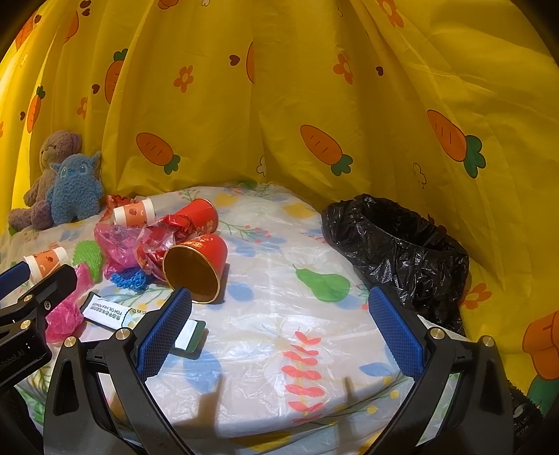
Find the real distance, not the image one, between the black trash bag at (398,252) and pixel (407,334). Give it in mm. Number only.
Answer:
255
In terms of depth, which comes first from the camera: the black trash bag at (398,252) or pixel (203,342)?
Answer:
pixel (203,342)
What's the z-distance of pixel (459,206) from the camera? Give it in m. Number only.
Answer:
0.300
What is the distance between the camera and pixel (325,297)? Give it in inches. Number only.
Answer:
10.2
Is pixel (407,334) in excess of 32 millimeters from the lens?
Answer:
yes
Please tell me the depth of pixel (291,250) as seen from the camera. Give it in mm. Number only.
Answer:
365
